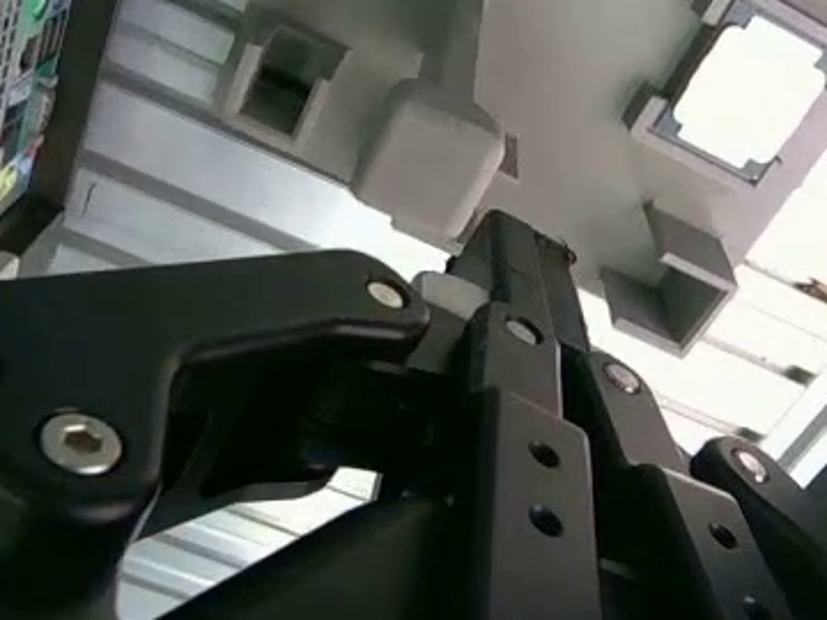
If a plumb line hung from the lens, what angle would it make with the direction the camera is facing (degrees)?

33

